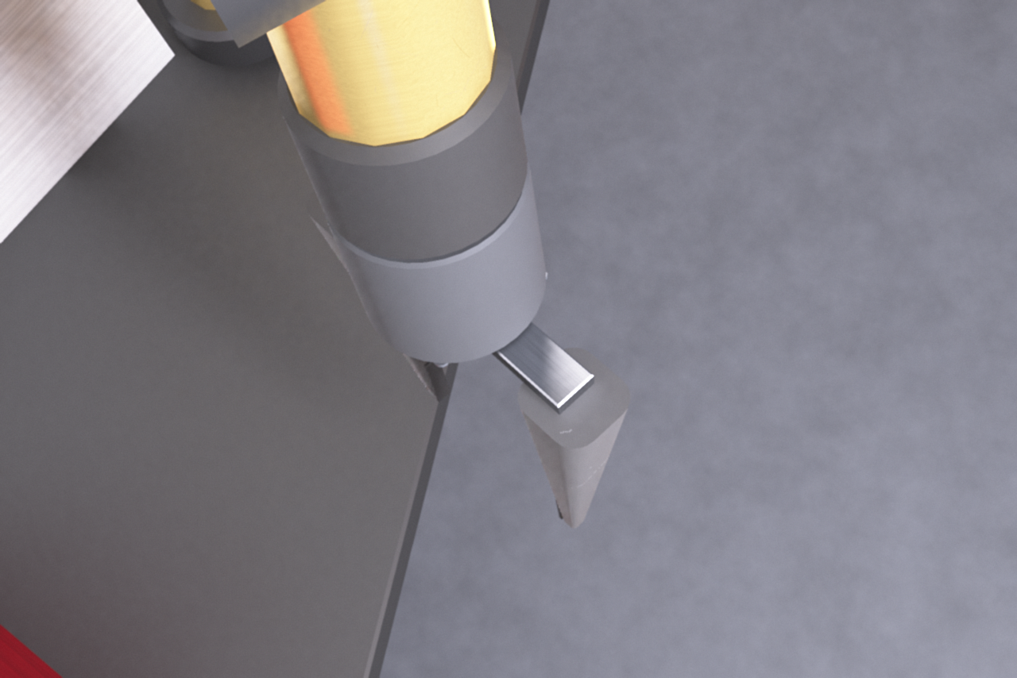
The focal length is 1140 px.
1. Is the point at <1010, 307> at a shallower depth than the point at <28, 2>?
no
2. Is the point at <402, 63> at a shallower depth than the point at <567, 414>?
yes
3. Length of the straight line joining the point at <182, 6> and the point at <1010, 307>? Measure in centimetres.
~94.9 centimetres
4. I'd like the distance from the camera to the point at <262, 518>. Measure in centimetres.
~59.9 centimetres
5. depth of the point at <182, 6>
Measure in centimetres.
~66.0 centimetres
6. does the point at <181, 539> exceed 100 centimetres in distance from the camera
no
